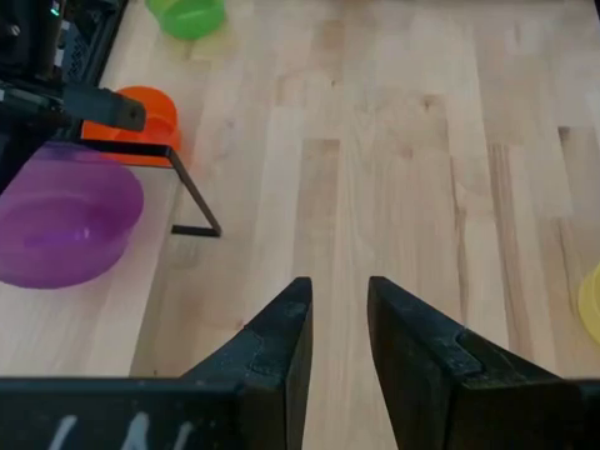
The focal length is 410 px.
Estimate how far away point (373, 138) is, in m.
0.524
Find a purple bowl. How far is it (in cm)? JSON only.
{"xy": [51, 251], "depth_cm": 25.4}
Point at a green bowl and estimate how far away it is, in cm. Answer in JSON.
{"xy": [194, 20], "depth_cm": 58.5}
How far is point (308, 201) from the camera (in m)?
0.492
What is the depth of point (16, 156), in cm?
27.1
